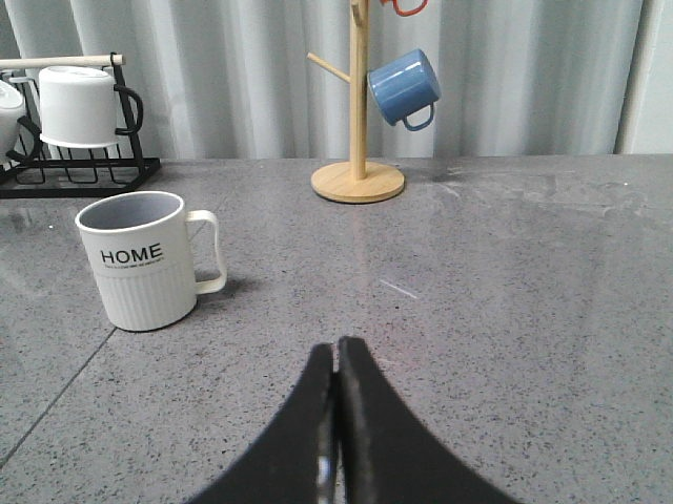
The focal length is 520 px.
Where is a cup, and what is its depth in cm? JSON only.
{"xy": [131, 231], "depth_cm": 38.7}
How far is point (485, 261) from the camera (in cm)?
50.7
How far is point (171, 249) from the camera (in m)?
0.415
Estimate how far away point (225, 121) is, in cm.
85.2
